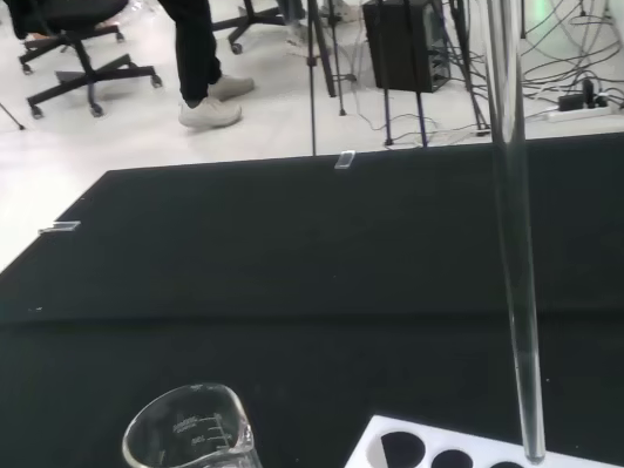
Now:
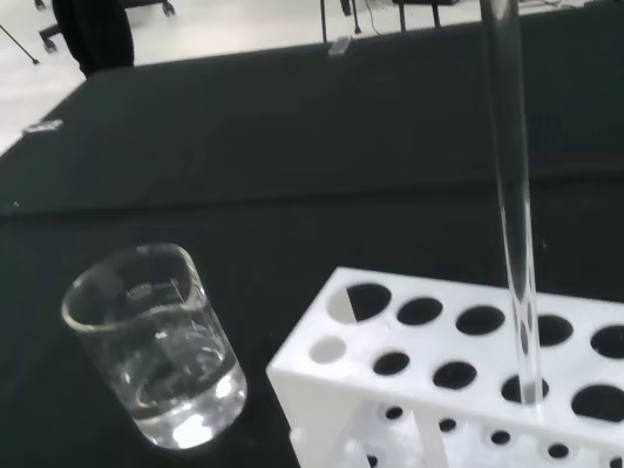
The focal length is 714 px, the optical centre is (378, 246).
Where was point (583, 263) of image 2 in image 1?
[583, 400]
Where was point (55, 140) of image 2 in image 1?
[73, 241]
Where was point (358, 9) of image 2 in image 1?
[343, 92]
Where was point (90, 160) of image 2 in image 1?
[110, 265]
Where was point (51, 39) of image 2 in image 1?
[38, 105]
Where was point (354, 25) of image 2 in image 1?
[339, 107]
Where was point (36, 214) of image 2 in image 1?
[60, 320]
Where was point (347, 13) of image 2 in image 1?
[332, 95]
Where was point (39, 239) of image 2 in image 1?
[64, 348]
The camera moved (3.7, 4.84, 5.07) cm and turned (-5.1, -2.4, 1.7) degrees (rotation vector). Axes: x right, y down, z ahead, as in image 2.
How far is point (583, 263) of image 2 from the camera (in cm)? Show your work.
Same point in image 1: (583, 400)
Lens distortion: small
With the camera's turn undone = (583, 400) rotated by (5.1, 2.4, -1.7) degrees = (616, 330)
Shift in y = 330 - 263 = 67 px
Pixels from centre = 330 - 246 = 84 px
Depth = (focal length · move down - pixels from centre · move ahead) / shift = (714 · 4.84 - 84 · 5.07) / 67 = (3455.76 - 425.88) / 67 = 3029.88 / 67 = 45.2 cm
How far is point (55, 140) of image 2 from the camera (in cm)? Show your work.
Same point in image 1: (73, 241)
Lens distortion: small
With the camera's turn undone = (73, 241) rotated by (5.1, 2.4, -1.7) degrees = (106, 186)
Shift in x = 106 - 55 = 51 px
Pixels from centre = 106 - 378 = -272 px
Depth = (focal length · move right - pixels from centre · move ahead) / shift = (714 · 3.7 - (-272) · 5.07) / 51 = (2641.8 - (-1379.04)) / 51 = 4020.84 / 51 = 78.8 cm
